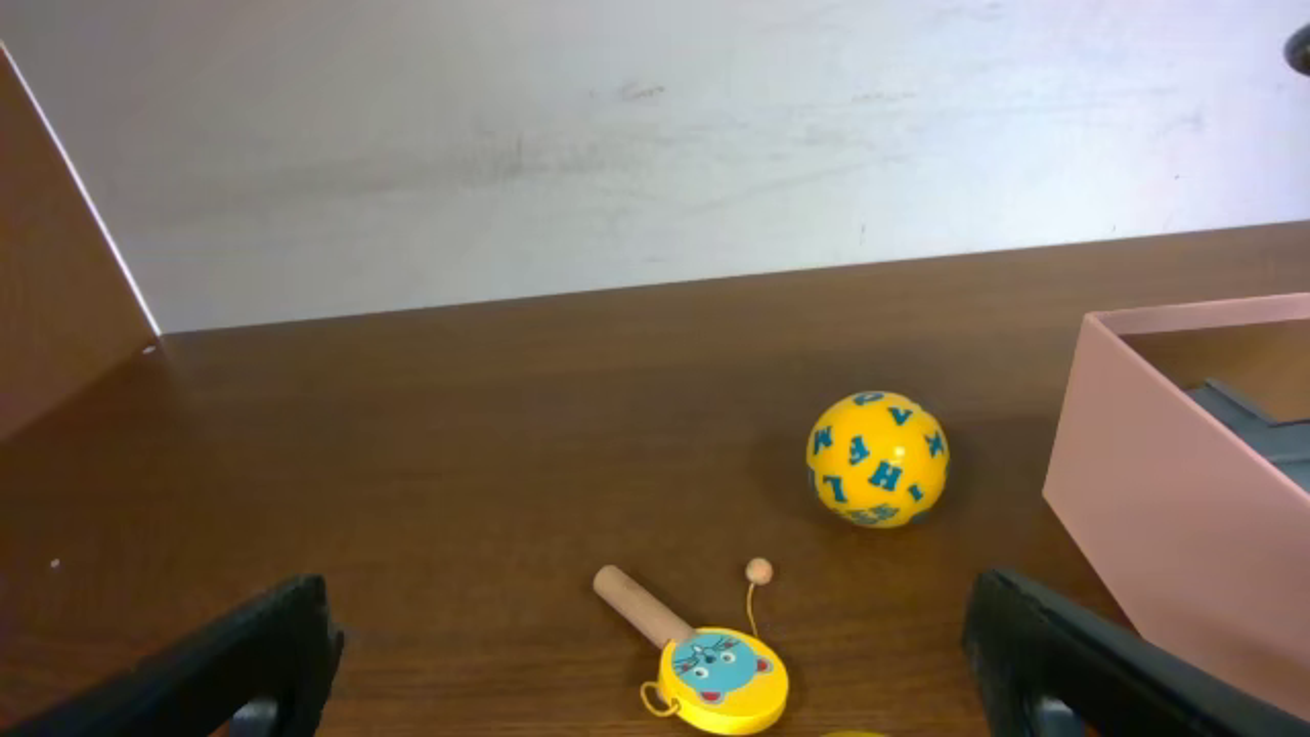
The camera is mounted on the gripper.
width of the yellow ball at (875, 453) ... 67 mm
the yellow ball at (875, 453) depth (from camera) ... 314 mm
